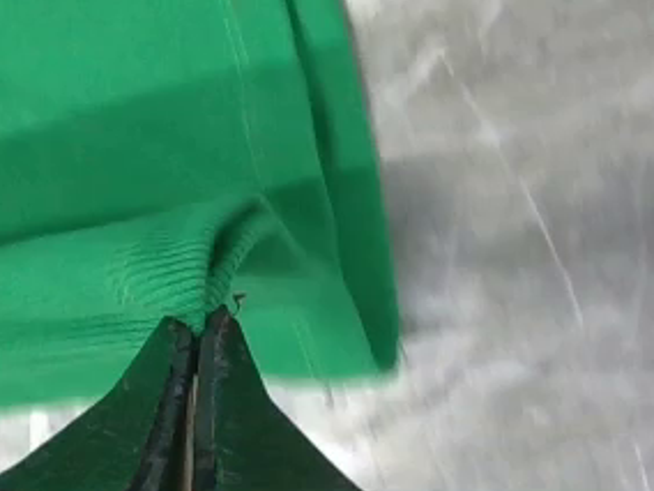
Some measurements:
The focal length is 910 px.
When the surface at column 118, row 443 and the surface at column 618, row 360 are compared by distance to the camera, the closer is the surface at column 118, row 443.
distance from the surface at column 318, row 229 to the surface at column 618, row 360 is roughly 7 cm
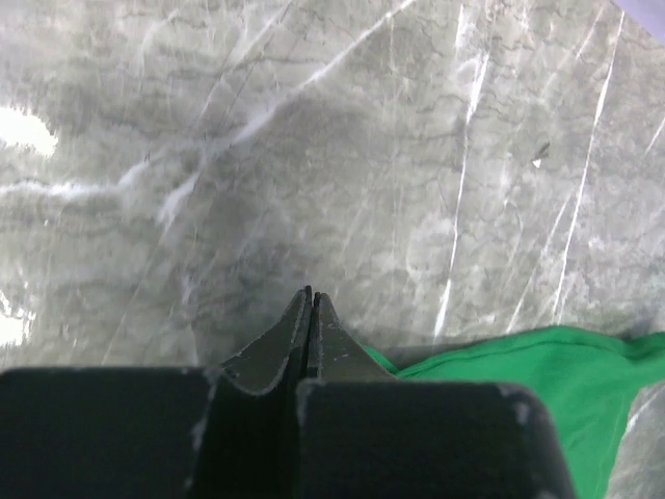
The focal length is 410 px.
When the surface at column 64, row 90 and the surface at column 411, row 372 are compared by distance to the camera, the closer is the surface at column 64, row 90.
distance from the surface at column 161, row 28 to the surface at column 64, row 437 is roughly 13 cm
